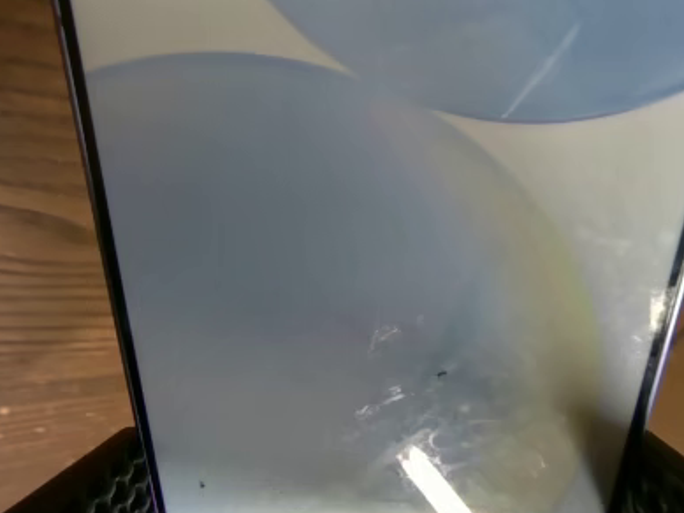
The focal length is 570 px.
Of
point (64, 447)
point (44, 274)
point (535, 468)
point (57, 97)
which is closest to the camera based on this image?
point (535, 468)

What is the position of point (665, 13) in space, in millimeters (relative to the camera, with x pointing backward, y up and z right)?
(-59, 26, 34)

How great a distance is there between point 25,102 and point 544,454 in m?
0.140

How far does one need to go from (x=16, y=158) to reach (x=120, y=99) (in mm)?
99

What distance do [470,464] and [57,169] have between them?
5.20 inches

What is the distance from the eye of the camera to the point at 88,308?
19.3 centimetres

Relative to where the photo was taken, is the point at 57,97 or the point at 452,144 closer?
the point at 452,144

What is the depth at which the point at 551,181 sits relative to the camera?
6.7cm

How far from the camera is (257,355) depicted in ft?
0.271

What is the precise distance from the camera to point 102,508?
0.269ft

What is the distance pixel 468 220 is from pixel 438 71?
0.018 metres

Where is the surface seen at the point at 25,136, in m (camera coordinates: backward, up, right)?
(-0.148, 0.030, -0.080)

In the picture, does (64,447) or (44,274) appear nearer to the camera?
(44,274)

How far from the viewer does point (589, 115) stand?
0.209 ft

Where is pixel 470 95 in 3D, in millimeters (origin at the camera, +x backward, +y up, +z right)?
(-64, 18, 15)

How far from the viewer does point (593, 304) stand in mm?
73

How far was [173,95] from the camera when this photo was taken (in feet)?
0.223

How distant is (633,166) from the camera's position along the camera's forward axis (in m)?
0.066

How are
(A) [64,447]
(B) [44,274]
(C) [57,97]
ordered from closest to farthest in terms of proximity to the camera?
1. (C) [57,97]
2. (B) [44,274]
3. (A) [64,447]

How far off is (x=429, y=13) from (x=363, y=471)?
0.067 metres

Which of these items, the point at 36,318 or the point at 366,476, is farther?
the point at 36,318

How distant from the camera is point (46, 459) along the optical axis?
225 mm

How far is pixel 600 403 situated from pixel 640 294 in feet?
0.058
